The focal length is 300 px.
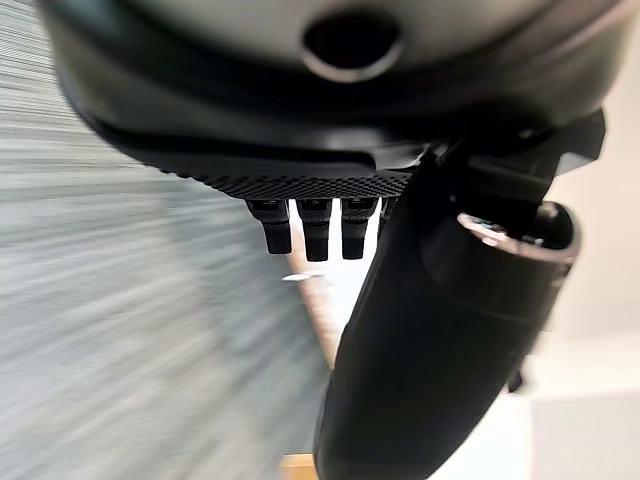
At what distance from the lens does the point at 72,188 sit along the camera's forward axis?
1.889 feet

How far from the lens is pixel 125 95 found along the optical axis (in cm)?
5.3

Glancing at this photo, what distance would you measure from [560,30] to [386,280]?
0.051 metres

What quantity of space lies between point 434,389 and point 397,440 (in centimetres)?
1.8

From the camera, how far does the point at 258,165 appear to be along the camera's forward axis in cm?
6.9

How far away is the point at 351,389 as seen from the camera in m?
0.075

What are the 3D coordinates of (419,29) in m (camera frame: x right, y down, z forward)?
(0.013, -0.033, 0.045)

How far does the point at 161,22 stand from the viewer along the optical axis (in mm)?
44

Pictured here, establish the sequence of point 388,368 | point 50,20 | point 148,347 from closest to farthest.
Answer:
point 50,20 → point 388,368 → point 148,347

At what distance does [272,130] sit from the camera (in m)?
0.058

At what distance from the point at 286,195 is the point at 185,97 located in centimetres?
4.5

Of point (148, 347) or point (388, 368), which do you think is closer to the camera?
point (388, 368)

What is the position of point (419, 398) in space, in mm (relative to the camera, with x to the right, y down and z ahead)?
(19, 32, 67)

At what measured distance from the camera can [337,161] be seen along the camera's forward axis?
0.066 m

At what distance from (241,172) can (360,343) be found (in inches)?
1.97

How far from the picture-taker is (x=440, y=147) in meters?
0.061

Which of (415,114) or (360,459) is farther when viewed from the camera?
(360,459)

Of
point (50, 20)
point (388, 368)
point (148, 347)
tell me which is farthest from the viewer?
point (148, 347)

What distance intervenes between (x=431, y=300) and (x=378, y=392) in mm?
26

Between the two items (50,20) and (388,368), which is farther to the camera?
(388,368)

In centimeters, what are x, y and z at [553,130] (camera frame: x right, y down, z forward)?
(4.1, -2.3, 5.7)

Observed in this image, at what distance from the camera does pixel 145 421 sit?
0.519m

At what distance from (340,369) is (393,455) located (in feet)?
0.078
